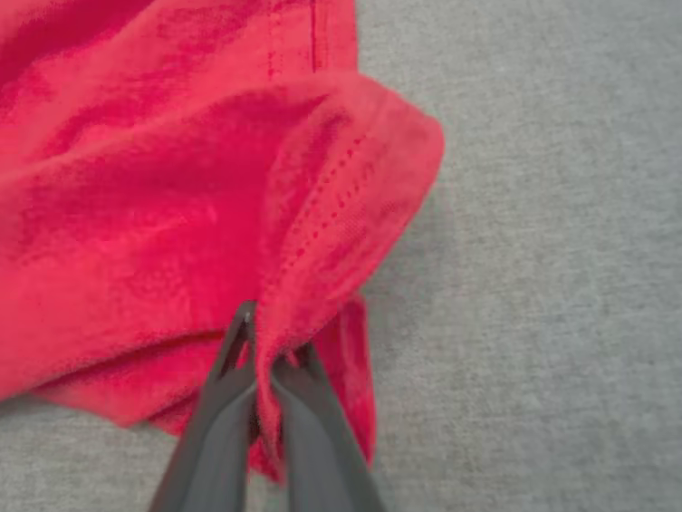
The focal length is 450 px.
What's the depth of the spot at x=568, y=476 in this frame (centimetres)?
roughly 10.6 cm
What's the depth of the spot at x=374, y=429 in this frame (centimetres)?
roughly 11.0 cm
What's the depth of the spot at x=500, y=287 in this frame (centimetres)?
roughly 12.7 cm
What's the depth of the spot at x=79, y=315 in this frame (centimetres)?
roughly 11.3 cm
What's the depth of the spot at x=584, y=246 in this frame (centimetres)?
roughly 13.2 cm
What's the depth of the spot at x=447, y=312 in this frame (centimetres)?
roughly 12.5 cm
